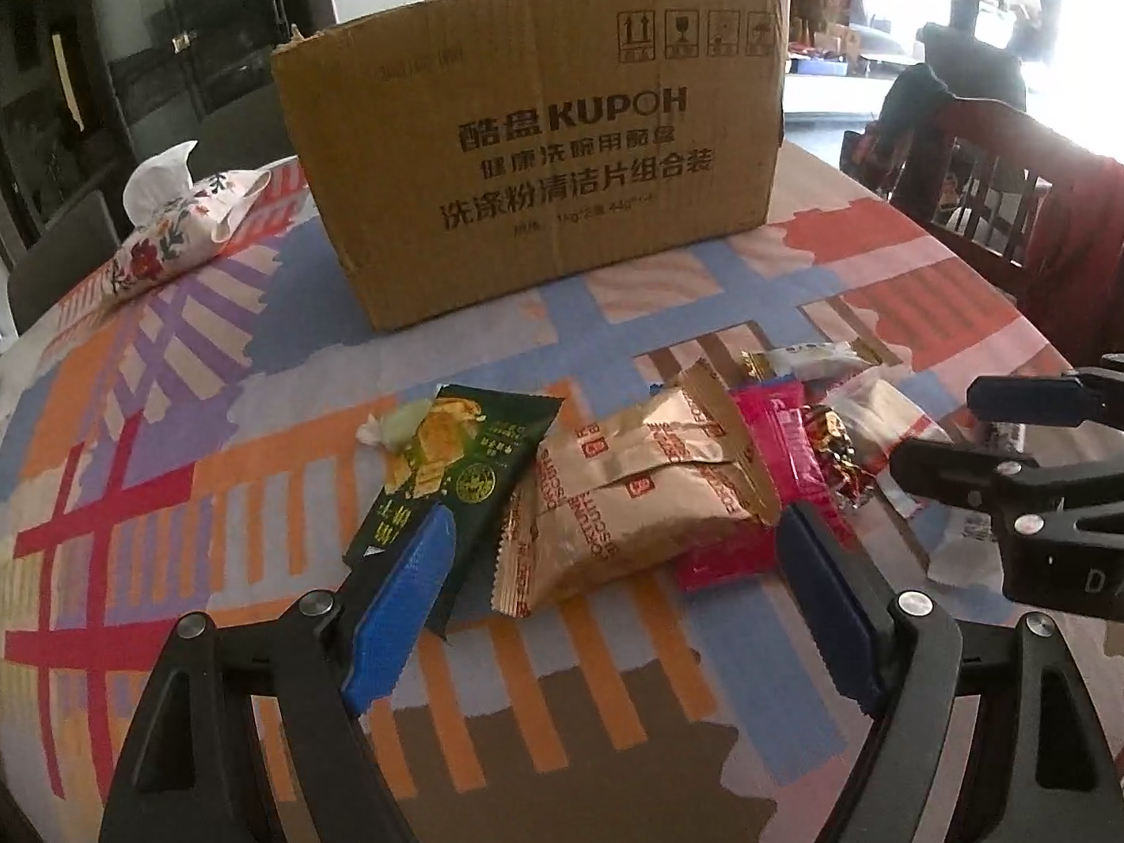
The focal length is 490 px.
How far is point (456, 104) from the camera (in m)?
0.162
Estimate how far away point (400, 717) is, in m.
0.115
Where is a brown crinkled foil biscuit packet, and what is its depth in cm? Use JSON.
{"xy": [666, 476], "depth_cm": 12.3}
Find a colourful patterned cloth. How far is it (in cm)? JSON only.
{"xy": [706, 765], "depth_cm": 10.5}
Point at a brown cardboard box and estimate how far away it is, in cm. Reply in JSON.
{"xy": [486, 143], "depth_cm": 17.9}
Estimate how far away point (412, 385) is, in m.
0.208
